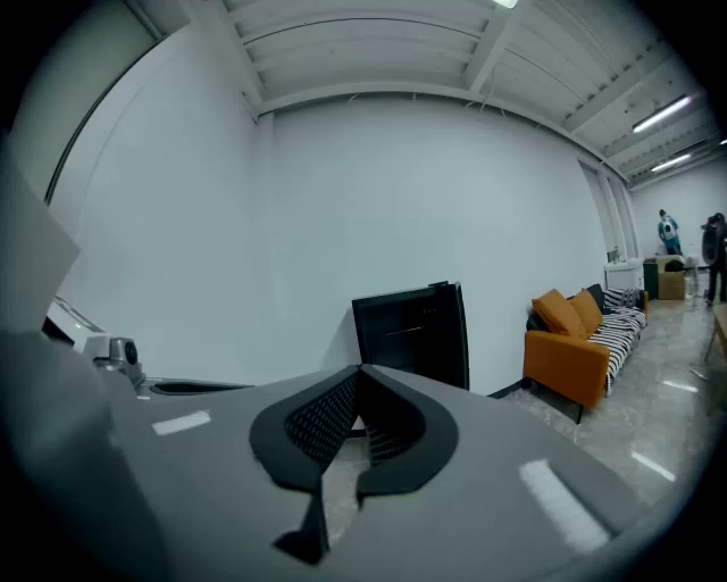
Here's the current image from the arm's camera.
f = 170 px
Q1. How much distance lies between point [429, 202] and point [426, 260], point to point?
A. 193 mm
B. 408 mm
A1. B

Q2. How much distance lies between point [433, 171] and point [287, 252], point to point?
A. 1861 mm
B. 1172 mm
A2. B

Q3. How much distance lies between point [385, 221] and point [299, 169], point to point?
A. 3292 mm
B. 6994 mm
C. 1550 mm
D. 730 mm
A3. D

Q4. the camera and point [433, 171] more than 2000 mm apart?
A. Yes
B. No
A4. B

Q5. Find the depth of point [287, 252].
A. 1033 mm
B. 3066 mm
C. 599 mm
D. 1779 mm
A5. A

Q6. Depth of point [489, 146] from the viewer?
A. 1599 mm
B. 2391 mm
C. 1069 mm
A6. C

